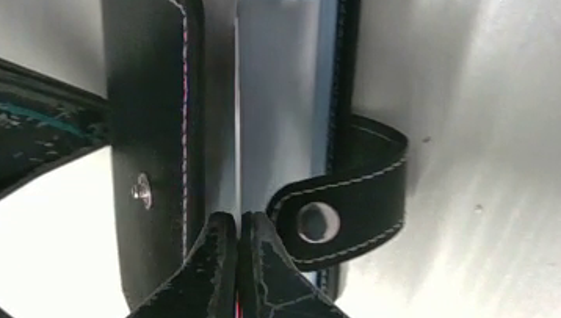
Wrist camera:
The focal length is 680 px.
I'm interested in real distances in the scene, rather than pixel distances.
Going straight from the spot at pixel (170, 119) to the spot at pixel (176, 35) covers 2 centimeters.
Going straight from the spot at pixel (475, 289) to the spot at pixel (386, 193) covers 4 centimeters.
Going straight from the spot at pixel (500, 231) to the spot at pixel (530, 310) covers 2 centimeters.
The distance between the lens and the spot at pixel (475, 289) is 18 centimeters.
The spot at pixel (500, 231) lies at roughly 17 centimeters from the camera.
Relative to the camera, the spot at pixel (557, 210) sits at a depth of 16 centimeters.
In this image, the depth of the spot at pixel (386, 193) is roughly 16 centimeters.
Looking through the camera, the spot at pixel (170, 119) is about 17 centimeters away.
